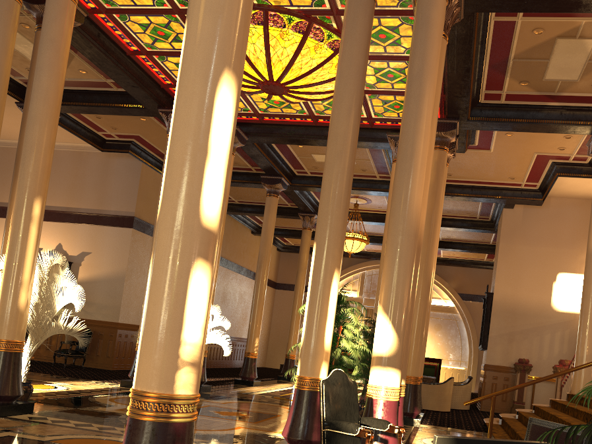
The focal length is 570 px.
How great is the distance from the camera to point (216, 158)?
3.27 meters

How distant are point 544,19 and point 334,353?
5.53 metres

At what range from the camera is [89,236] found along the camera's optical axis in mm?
17136

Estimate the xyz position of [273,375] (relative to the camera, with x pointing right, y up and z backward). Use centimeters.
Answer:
(-83, -600, -2219)

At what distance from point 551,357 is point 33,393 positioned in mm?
12825

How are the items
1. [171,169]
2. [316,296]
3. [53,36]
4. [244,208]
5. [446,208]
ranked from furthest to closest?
[244,208]
[446,208]
[53,36]
[316,296]
[171,169]

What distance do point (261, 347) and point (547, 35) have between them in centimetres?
2172

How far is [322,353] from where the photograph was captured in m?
6.23

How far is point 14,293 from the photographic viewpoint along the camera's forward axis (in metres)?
7.41

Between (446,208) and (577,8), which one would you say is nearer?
(577,8)

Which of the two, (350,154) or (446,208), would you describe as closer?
(350,154)

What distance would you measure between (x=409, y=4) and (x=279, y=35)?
2013mm

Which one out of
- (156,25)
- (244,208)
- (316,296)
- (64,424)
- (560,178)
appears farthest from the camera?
(244,208)

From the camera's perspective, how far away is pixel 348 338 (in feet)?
23.1

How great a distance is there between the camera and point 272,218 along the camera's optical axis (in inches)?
652

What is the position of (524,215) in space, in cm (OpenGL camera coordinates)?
(659, 23, -1634)

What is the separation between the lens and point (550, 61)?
9364 millimetres

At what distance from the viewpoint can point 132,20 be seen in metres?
10.3

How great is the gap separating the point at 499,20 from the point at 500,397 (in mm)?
10596

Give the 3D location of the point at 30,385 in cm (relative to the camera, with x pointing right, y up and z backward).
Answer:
(-362, -225, -800)

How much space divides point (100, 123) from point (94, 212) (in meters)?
2.93

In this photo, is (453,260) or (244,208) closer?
(244,208)

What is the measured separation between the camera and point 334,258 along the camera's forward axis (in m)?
6.46
